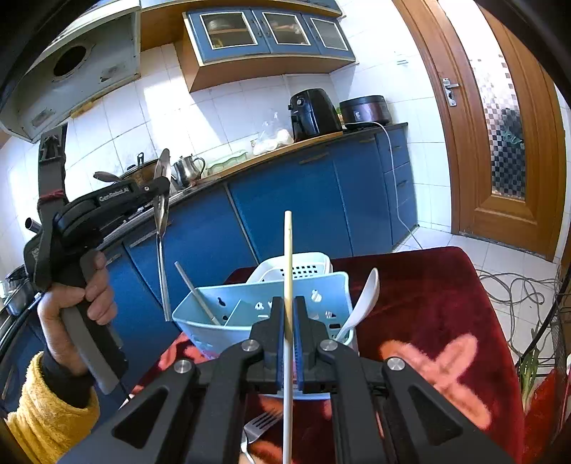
how far away is the metal stick at pixel (196,294) from the camera in this shot
[centimeters] A rough figure will do. Digits only. -> 26
For this image, is the upright chopstick at pixel (288,257) less than 32 cm away from the camera? -> yes
Is distance camera to the white basket at pixel (307,262) smaller than 60 cm? -> yes
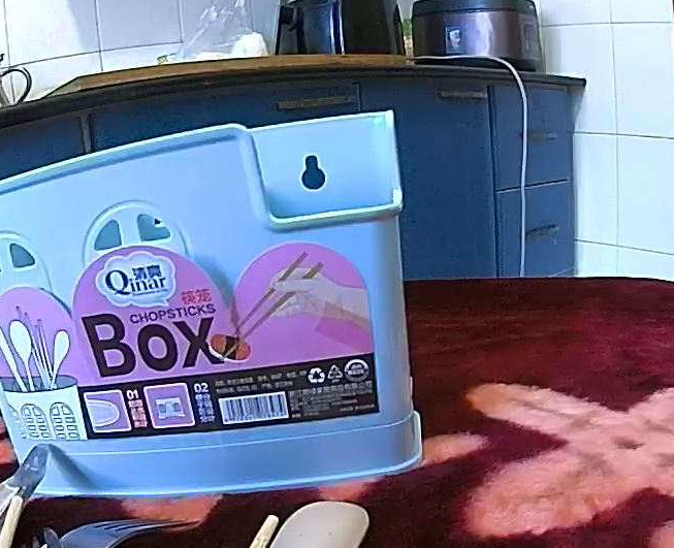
how far away is the plush red blanket at pixel (592,543) from the camera in this shot
[centimeters] A rough figure will do. Digits only. -> 17
For this image, is the spot at pixel (210,453) less than 20 cm away from the camera? -> no
Is distance camera to the spot at pixel (643,520) smaller than 8 cm? -> no
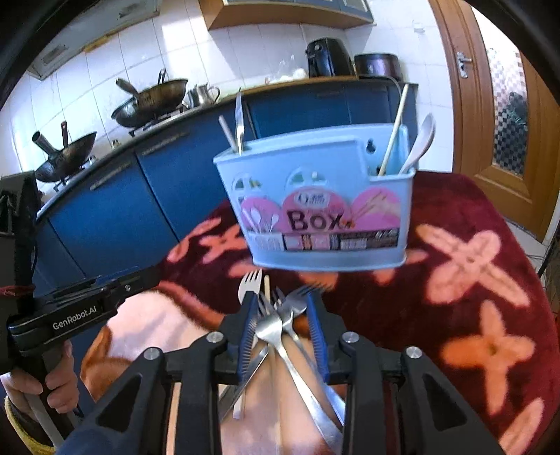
how far away is the chopstick at pixel (394,129) from the camera in this shot
[centimeters] A rough figure will do. Digits only. -> 17
For this image, is the white spoon at pixel (420,143) less than 7 cm away from the camera? -> no
Is distance camera to the knife at pixel (239,119) smaller than 10 cm? -> no
